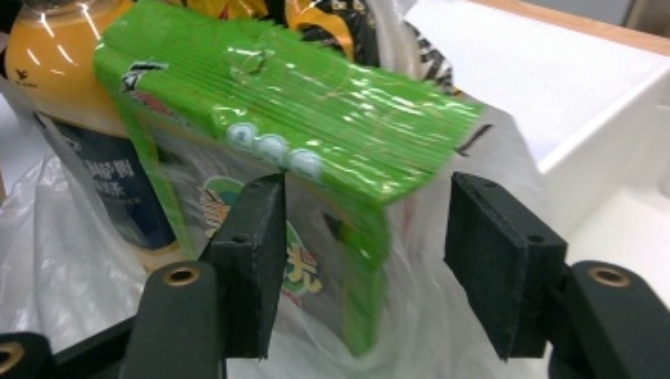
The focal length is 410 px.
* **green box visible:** yes
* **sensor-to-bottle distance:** 136 millimeters
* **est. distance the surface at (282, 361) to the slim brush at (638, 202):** not in view
